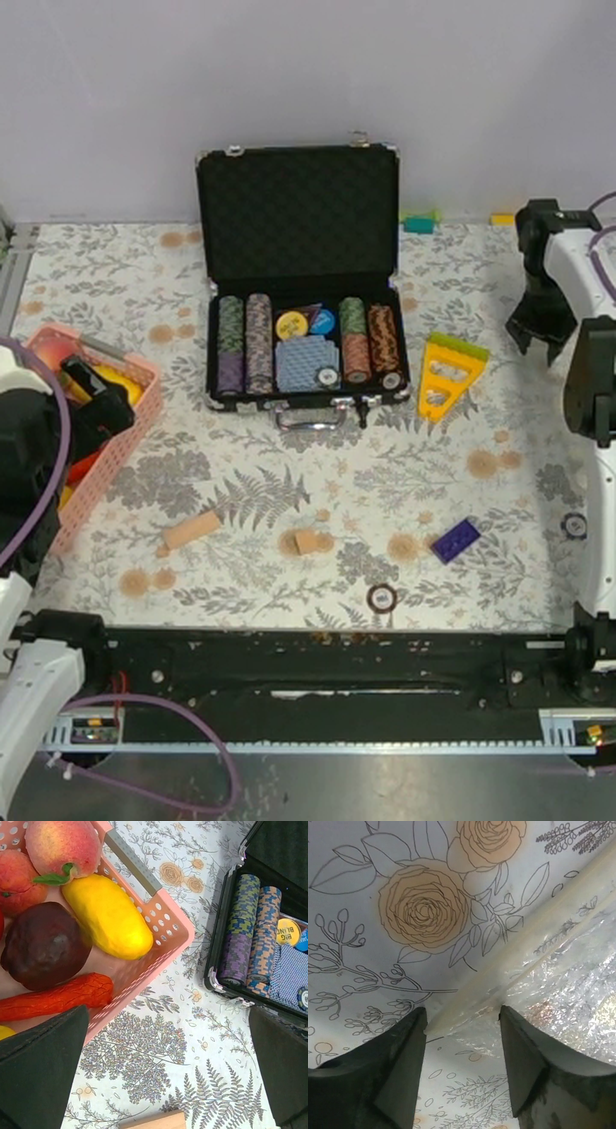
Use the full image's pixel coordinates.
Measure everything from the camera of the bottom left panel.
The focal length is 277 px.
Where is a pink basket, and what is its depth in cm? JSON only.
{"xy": [167, 917], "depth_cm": 30.8}
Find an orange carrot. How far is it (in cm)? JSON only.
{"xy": [39, 1001], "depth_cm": 27.1}
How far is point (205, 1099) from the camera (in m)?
0.353
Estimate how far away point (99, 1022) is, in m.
0.250
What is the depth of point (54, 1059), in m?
0.107
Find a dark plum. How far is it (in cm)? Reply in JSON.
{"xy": [45, 946], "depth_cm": 24.5}
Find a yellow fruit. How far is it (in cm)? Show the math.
Position in the image: (106, 914)
Endpoints: (83, 877), (138, 959)
Size in pixels = sqrt((138 - 83)**2 + (959 - 877)**2) = 99 px
Actual size ~ 10.6 cm
Distance from the camera = focal length * actual size / size in pixels = 277 * 10.6 / 99 = 29.7 cm
